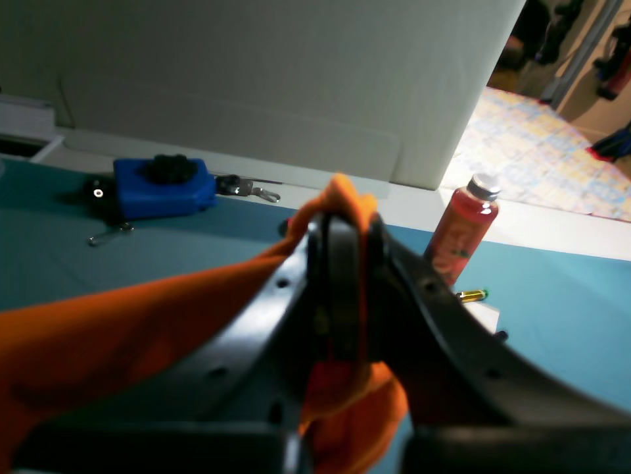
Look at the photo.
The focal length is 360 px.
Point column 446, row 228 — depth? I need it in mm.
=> around 450 millimetres
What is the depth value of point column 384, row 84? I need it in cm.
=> around 56.5 centimetres
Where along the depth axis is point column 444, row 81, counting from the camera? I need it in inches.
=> around 21.8 inches
